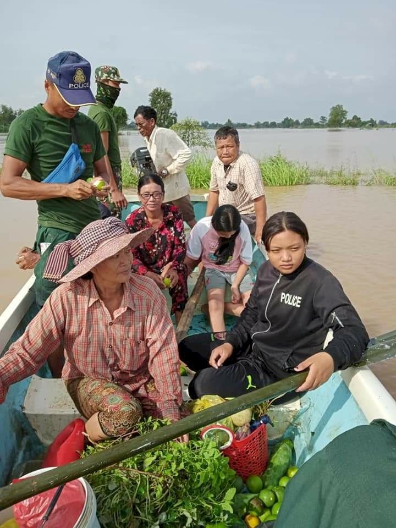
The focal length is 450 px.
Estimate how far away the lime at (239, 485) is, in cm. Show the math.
Edge pixels: (237, 475), (238, 493)
True span ≈ 8.7 cm
Apparent span = √((238 − 237)² + (493 − 475)²) = 18 px
Distance = focal length × true span / apparent span = 450 × 8.7 / 18 = 217.5 cm
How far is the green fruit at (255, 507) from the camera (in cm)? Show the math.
Edge pixels: (257, 495), (250, 512)
True span ≈ 8.2 cm
Apparent span = √((257 − 250)² + (512 − 495)²) = 18 px
Distance = focal length × true span / apparent span = 450 × 8.2 / 18 = 205.0 cm
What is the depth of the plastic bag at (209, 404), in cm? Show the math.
Edge pixels: (189, 405), (232, 424)
True span ≈ 24.3 cm
Apparent span = √((232 − 189)² + (424 − 405)²) = 47 px
Distance = focal length × true span / apparent span = 450 × 24.3 / 47 = 232.7 cm
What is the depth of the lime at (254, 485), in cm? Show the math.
Edge pixels: (254, 475), (254, 494)
True span ≈ 9.1 cm
Apparent span = 494 − 475 = 19 px
Distance = focal length × true span / apparent span = 450 × 9.1 / 19 = 215.5 cm
